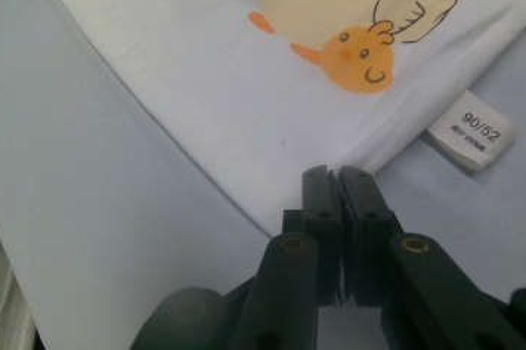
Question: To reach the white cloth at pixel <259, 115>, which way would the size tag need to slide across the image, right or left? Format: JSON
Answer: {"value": "left"}

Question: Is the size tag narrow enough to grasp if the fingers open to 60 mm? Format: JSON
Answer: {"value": true}

